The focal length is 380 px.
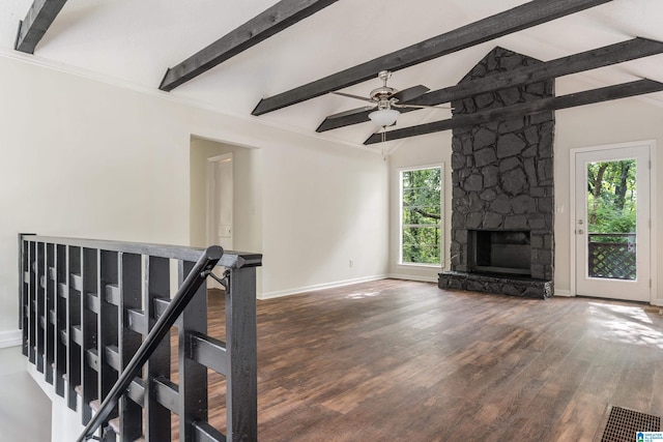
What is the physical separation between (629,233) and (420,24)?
13.4ft

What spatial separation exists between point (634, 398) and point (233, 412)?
258 centimetres

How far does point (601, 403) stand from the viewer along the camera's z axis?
230 cm

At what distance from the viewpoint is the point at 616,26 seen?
3697 millimetres

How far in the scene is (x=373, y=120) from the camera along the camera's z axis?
13.2ft

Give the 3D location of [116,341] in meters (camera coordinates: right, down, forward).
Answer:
(-1.03, 0.58, 1.84)

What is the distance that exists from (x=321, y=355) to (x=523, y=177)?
15.2 ft

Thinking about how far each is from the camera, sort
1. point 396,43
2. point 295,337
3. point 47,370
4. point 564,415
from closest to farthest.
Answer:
1. point 564,415
2. point 47,370
3. point 295,337
4. point 396,43

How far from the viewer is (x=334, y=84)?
14.8 ft

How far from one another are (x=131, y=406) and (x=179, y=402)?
55cm

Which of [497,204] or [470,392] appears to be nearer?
[470,392]

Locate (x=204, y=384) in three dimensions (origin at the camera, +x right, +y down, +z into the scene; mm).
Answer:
(-416, 536, 1255)

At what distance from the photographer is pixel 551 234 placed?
584cm

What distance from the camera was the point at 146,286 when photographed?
143cm

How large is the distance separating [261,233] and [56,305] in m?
3.25

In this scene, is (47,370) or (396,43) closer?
(47,370)

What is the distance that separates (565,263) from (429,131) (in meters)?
2.93

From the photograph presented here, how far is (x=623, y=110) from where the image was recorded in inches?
213

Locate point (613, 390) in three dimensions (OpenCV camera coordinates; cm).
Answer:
(183, 110, 248)

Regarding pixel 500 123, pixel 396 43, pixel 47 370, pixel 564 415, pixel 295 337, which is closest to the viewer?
pixel 564 415

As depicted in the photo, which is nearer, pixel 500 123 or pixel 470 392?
pixel 470 392

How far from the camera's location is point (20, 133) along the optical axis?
350 centimetres

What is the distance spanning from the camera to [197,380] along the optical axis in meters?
1.24
